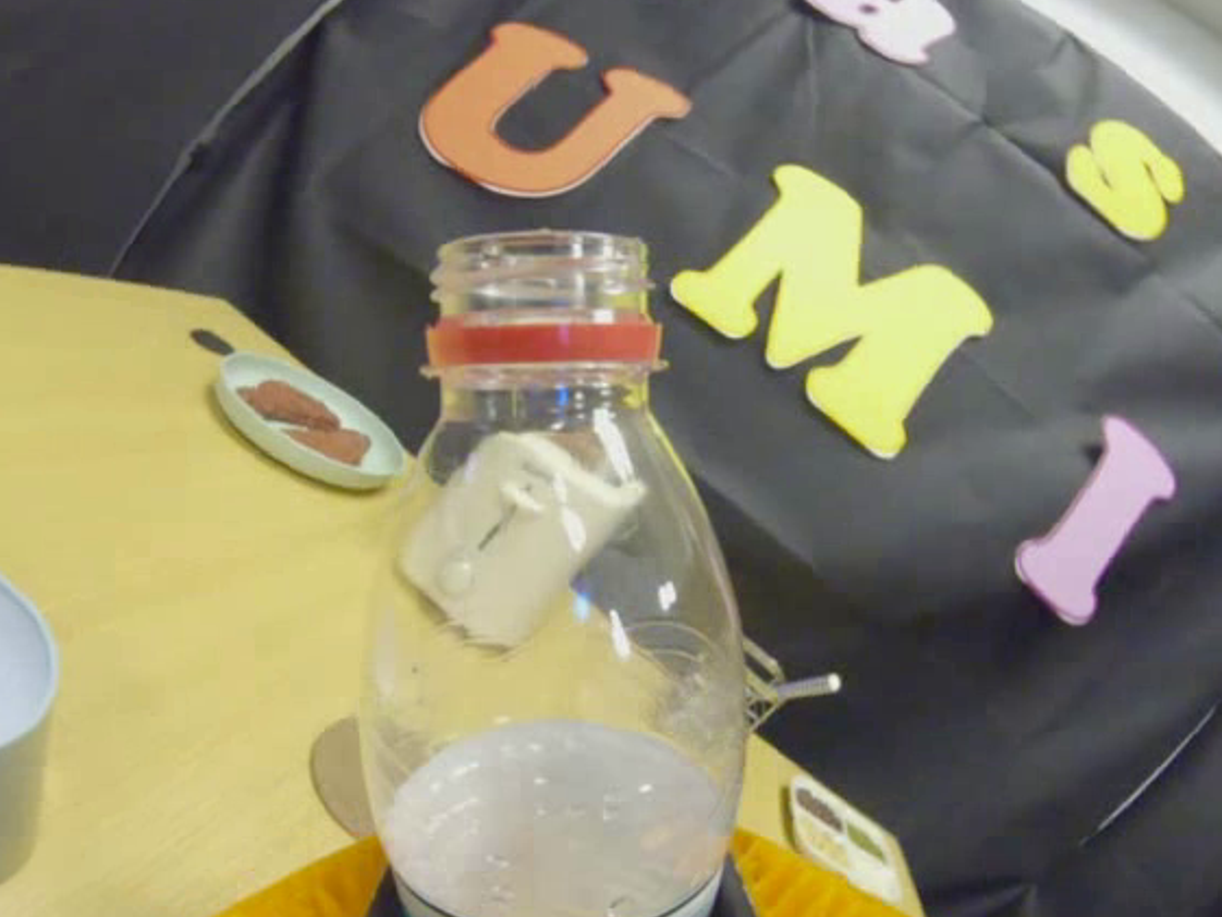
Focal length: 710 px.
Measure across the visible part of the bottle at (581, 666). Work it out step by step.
Physical size ~ 5.4 cm
Edges: (370, 645), (741, 682)
Apparent size = sqrt((741 - 370)**2 + (682 - 645)**2) = 373 px
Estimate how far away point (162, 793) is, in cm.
24.5
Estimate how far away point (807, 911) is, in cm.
10.2
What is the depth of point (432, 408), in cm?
83.4
